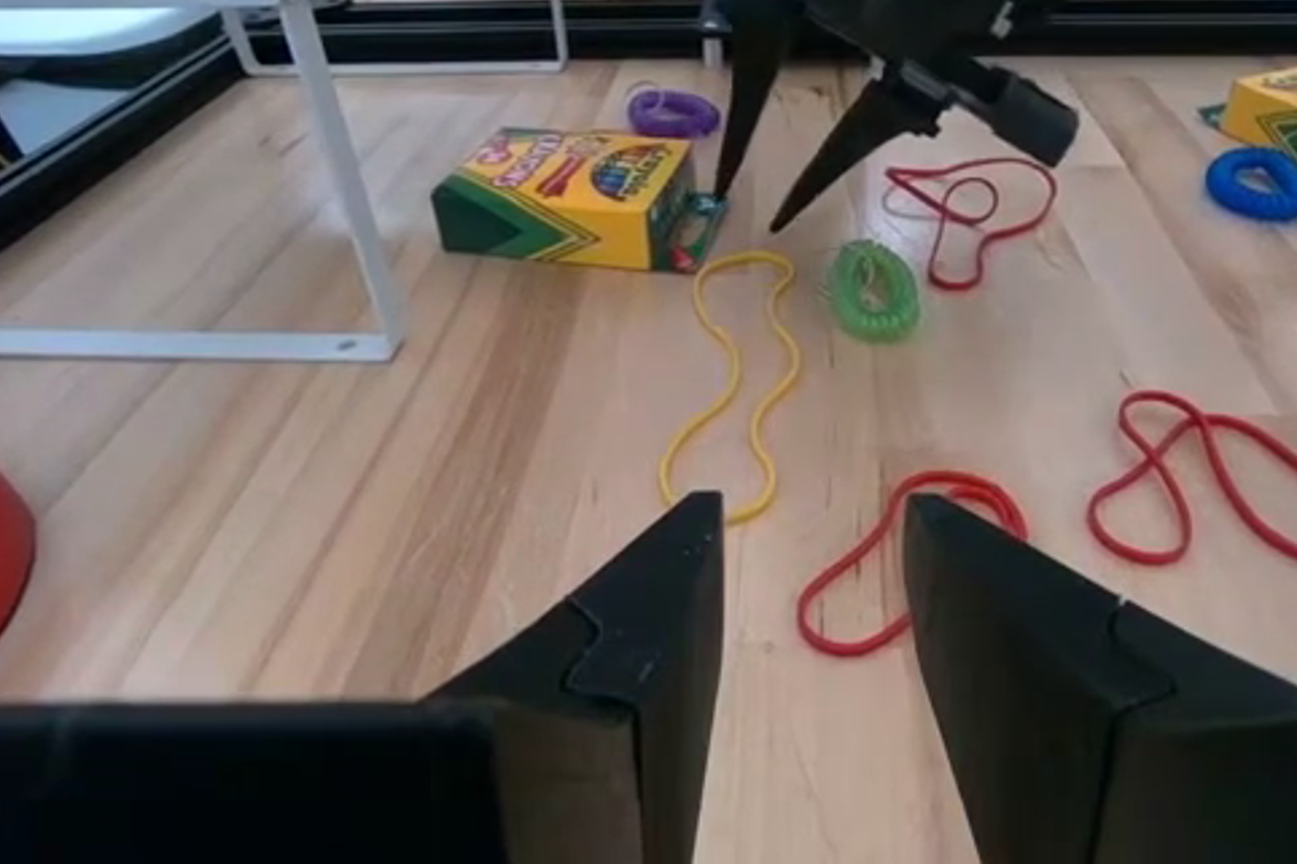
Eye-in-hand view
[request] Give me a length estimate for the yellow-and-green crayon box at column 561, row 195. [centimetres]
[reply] Maybe 12.0 centimetres.
